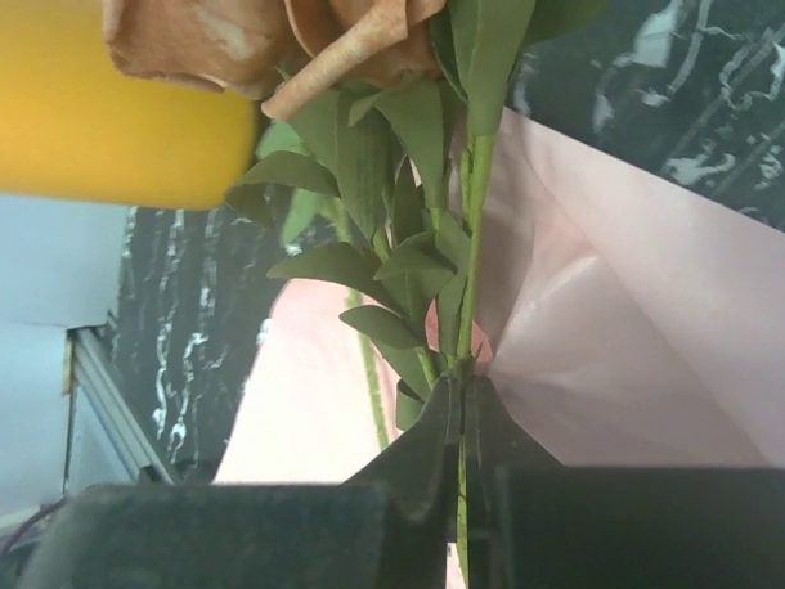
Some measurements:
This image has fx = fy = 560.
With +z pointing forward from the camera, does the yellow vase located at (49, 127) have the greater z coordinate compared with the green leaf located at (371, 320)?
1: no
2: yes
2
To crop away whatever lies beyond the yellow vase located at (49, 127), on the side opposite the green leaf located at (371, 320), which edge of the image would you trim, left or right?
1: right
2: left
2
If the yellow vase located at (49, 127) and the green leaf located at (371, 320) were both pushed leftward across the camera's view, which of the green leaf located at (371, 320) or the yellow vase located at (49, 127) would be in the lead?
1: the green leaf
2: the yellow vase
2
